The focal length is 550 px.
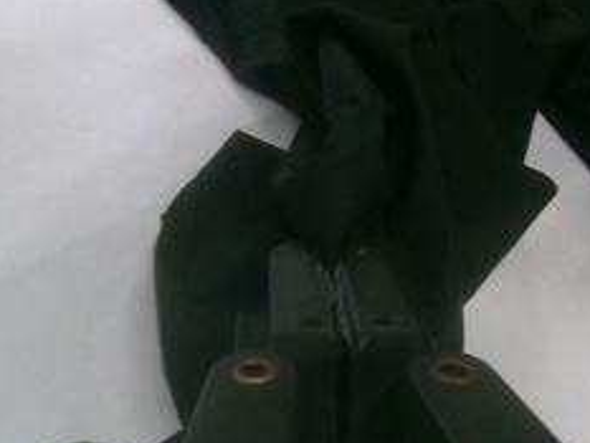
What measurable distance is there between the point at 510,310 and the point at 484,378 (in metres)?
0.138

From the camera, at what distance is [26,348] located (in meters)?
0.129

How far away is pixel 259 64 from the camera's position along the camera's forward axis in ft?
0.645

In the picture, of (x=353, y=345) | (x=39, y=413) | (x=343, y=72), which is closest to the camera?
(x=353, y=345)

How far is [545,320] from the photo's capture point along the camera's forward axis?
0.660ft

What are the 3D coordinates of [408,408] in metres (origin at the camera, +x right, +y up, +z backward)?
(0.015, -0.024, -0.070)

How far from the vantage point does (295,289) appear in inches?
3.49

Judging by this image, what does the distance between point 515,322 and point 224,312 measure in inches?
4.50

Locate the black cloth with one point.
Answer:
(340, 163)

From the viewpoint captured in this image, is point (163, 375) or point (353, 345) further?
point (163, 375)

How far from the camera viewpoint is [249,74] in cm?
19.6

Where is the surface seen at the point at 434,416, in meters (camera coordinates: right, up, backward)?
(0.016, -0.022, -0.062)

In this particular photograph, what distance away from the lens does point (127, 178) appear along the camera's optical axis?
0.162 metres

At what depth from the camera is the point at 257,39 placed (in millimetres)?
204

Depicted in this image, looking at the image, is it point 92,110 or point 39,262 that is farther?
point 92,110

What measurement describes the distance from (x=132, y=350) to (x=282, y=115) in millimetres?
100

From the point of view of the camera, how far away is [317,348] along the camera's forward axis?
77 millimetres

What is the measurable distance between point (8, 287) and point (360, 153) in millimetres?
93
